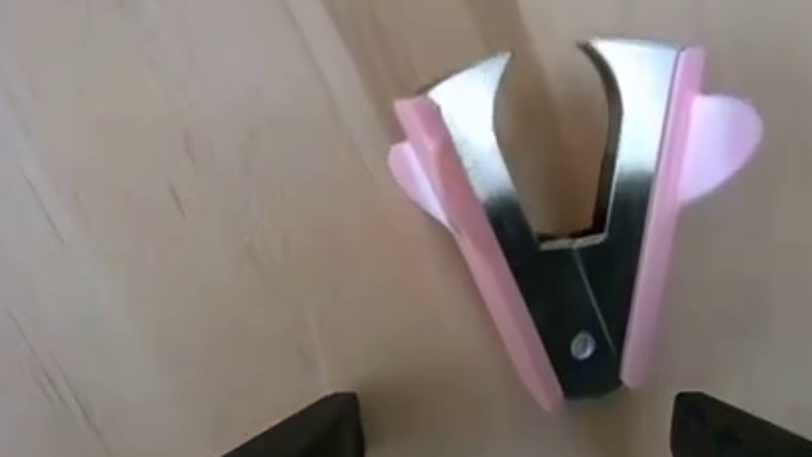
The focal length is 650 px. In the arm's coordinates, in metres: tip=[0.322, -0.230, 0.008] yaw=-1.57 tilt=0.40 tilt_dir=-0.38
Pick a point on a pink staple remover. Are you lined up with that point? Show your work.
Pink staple remover: pixel (571, 286)
Spot straight below the gripper: (517, 432)
Offset right in the picture ≈ 0.004 m
Offset up in the picture ≈ 0.023 m
Picture right, in the arm's axes = (cos(yaw), sin(yaw)) = (cos(-1.57), sin(-1.57)) = (0.001, -1.000)
Picture up, in the arm's axes = (-sin(yaw), cos(yaw)) = (1.000, 0.001)
Move = offset right · picture right + offset up · picture up = 0.004 · (0.001, -1.000) + 0.023 · (1.000, 0.001) = (0.023, -0.004) m
Goal = tip + move = (0.322, -0.230) + (0.023, -0.004) = (0.345, -0.234) m
Distance to move = √(0.023² + (-0.004)²) = 0.023 m
Lined up (within 0.02 m)? 0.023 ≥ 0.02, so no
